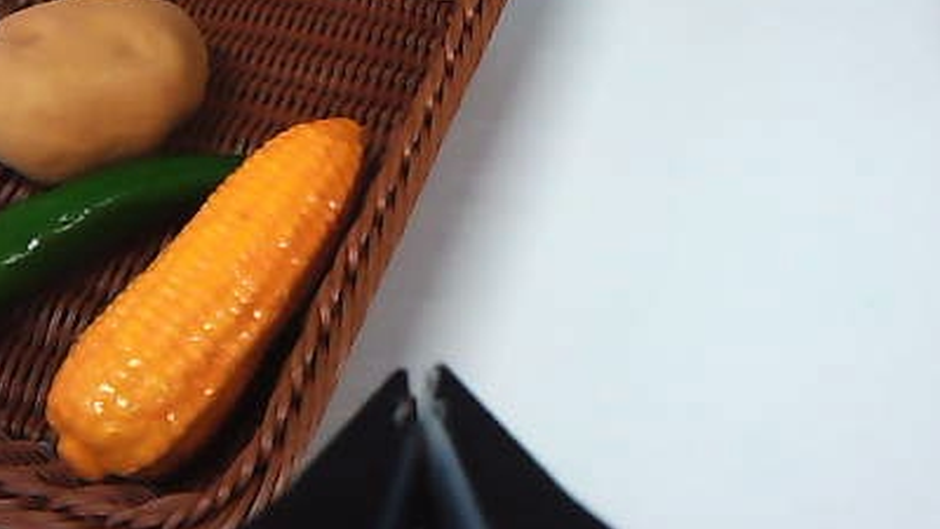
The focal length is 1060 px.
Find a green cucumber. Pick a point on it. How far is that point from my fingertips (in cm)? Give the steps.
Where the fingertips would meet: pixel (431, 446), depth ≈ 12.3 cm
Green cucumber: pixel (29, 248), depth ≈ 34.9 cm
Ahead = object depth - fingertip depth = 34.9 - 12.3 = 22.6 cm
Right of the fingertips ≈ -13.0 cm
Down from the fingertips ≈ -1.1 cm
Total distance = √(ahead² + right² + down²) = √(22.6² + (-13.0)² + (-1.1)²) = 26.1 cm
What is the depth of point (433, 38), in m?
0.44
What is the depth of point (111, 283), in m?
0.38
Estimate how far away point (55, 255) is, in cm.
35.4
